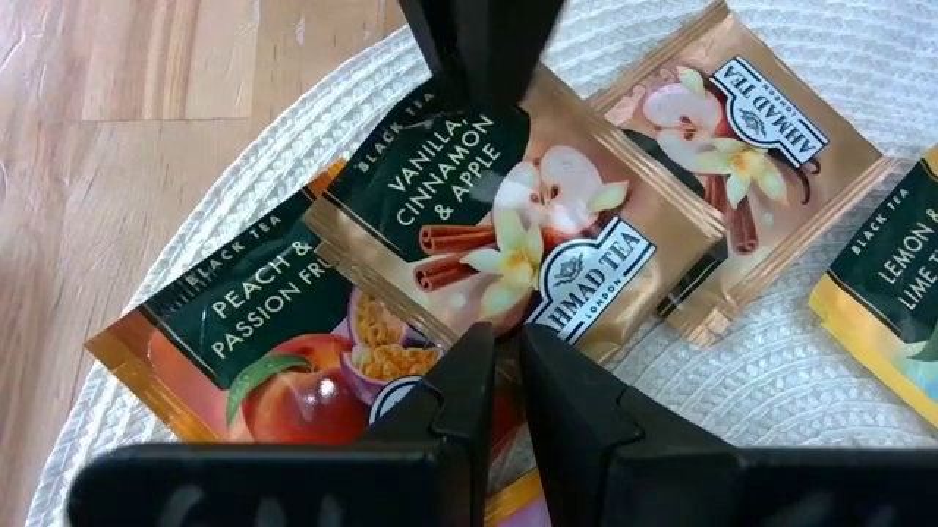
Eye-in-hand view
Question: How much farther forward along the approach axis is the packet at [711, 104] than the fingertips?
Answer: ~0.019 m.

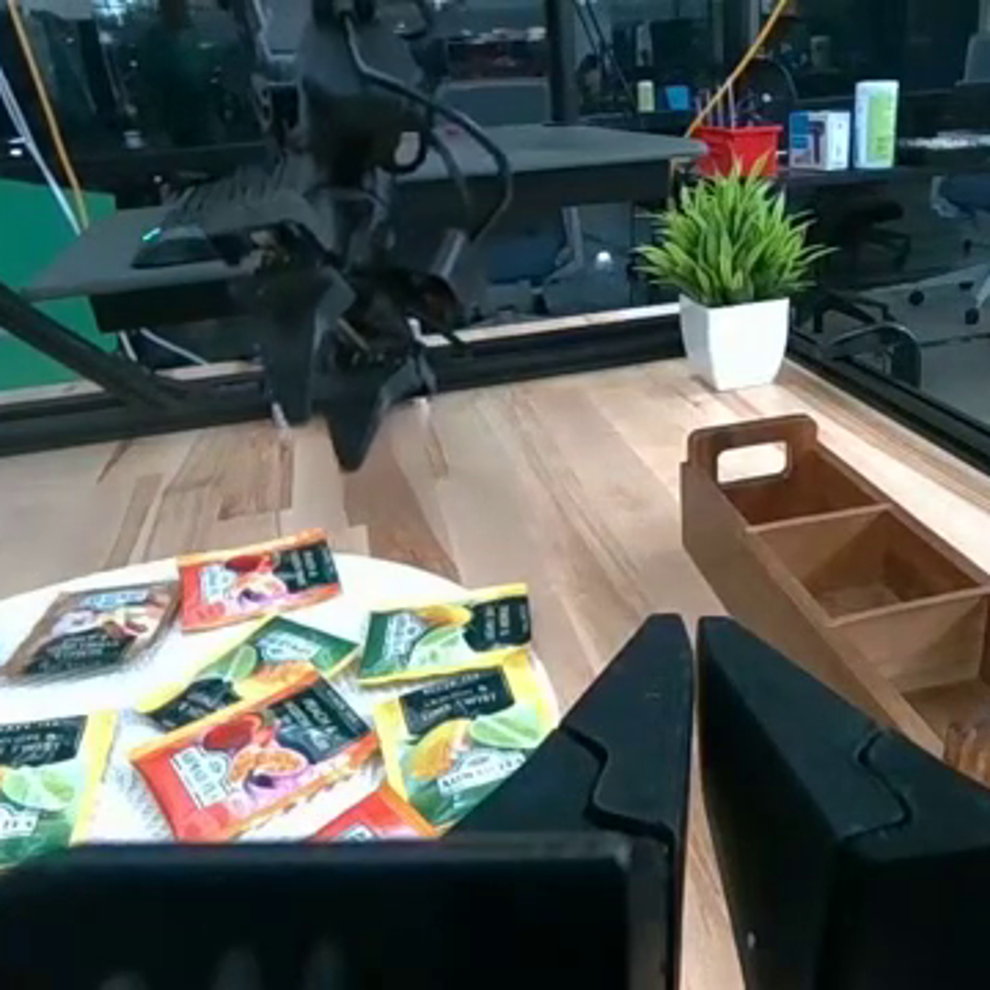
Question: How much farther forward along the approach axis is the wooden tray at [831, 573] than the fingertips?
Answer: ~0.274 m.

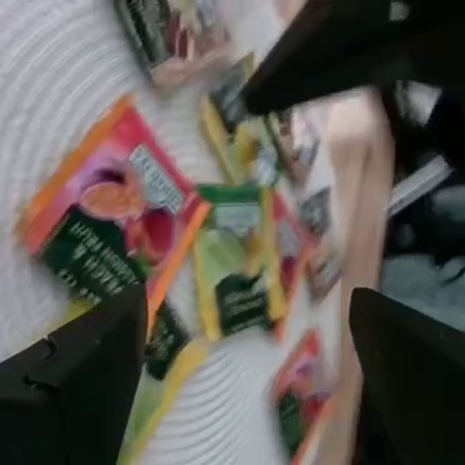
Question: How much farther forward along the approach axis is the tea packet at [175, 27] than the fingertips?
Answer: ~0.118 m.

